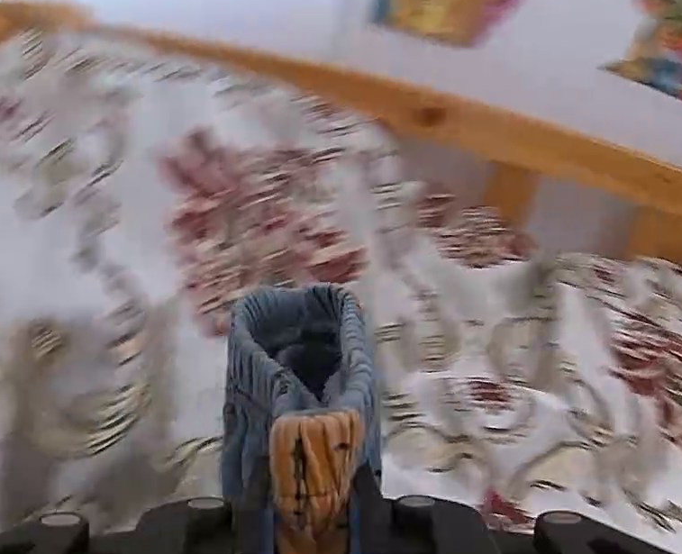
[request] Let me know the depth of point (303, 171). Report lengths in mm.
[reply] That's 498 mm.
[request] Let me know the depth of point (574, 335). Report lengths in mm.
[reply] Its depth is about 495 mm.
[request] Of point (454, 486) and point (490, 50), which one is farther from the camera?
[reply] Point (490, 50) is farther.
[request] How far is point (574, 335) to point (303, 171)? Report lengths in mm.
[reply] 243 mm or so.
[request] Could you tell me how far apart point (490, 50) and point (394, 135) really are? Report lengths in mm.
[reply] Straight line: 170 mm.
